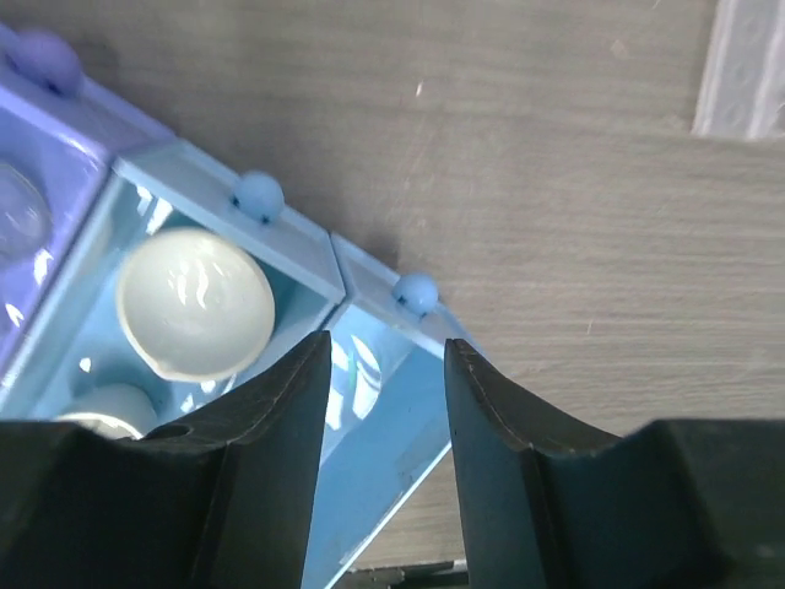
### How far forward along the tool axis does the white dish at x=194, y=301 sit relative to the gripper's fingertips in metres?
0.043 metres or so.

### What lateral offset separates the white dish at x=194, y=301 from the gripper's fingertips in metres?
0.080 metres to the left.

